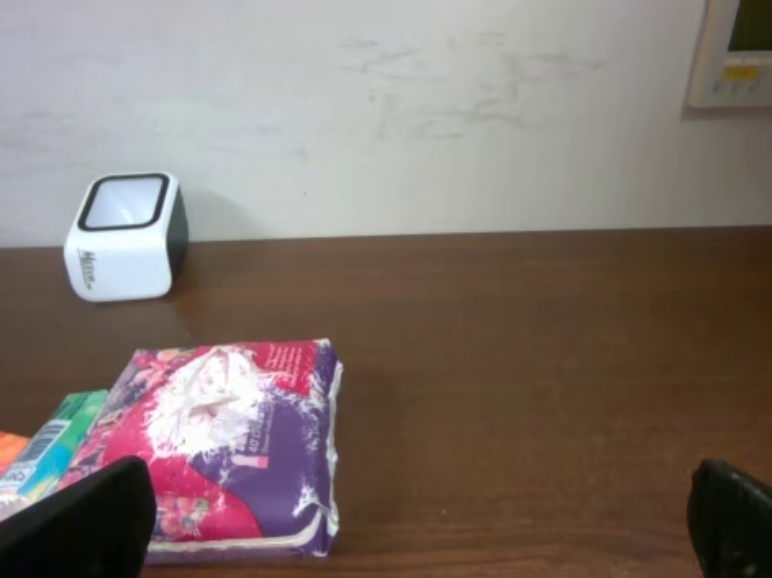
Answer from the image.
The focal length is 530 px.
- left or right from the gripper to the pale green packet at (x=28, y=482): left
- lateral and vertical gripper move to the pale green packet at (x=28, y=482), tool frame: left: 18.2 centimetres, then down: 11.2 centimetres
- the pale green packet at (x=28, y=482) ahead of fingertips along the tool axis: 11.5 centimetres
